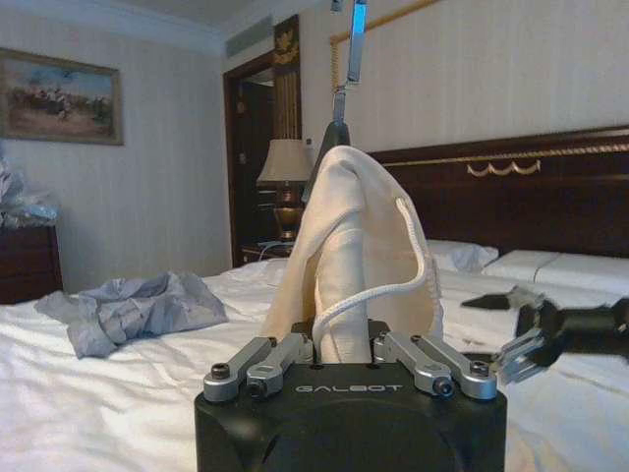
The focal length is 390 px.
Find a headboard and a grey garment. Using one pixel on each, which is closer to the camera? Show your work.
Headboard: pixel (544, 192), depth ~ 172.4 cm
Grey garment: pixel (114, 314), depth ~ 98.1 cm
Depths: 98.1 < 172.4
Closer to the camera: grey garment
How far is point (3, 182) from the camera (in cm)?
236.3
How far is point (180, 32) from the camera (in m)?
3.437
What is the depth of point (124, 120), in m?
3.201
